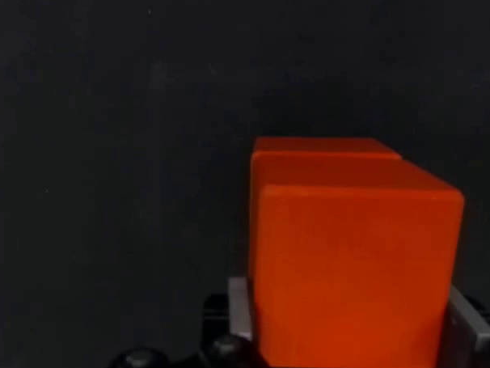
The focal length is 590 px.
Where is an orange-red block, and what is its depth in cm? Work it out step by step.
Location: (356, 214)
Opposite edges: (250, 252), (453, 256)
Size in pixels = √((453 - 250)² + (256 - 252)²) = 203 px
Actual size ≈ 5.2 cm
Depth = focal length × actual size / size in pixels = 590 × 5.2 / 203 = 15.1 cm
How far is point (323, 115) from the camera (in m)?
0.251
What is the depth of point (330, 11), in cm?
23.8
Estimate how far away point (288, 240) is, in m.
0.151
